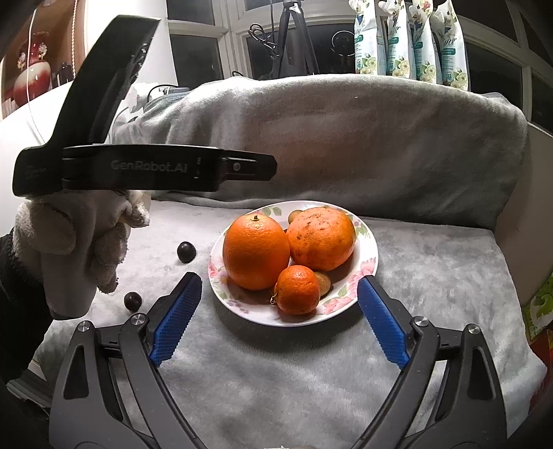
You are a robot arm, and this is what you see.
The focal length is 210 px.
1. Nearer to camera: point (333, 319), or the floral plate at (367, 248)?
point (333, 319)
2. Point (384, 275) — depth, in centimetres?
about 20 cm
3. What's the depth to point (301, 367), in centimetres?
about 14 cm
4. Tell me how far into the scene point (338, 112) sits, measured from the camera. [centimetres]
about 23 cm
